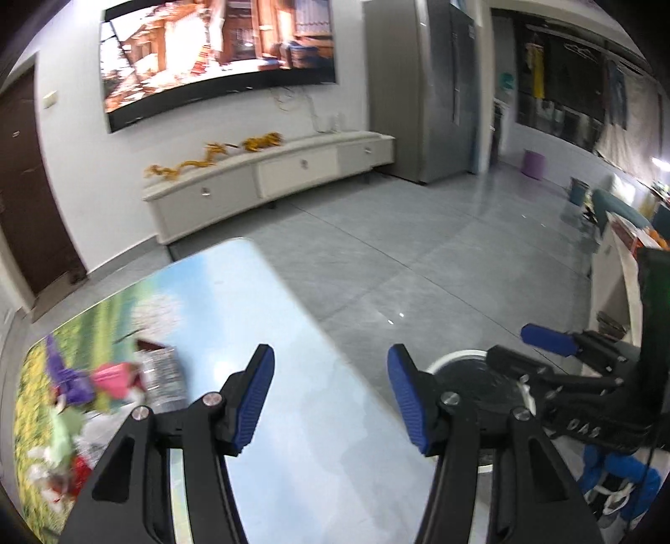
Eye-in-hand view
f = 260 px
How far does the long white cabinet seen at (268,175) lie from the point of view of this shot? Roughly is fine. Reply in plain English. If it isn't there, say none. -> The z-distance from the camera to the long white cabinet seen at (268,175) is 139 cm.
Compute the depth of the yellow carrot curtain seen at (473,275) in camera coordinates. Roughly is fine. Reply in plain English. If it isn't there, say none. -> none
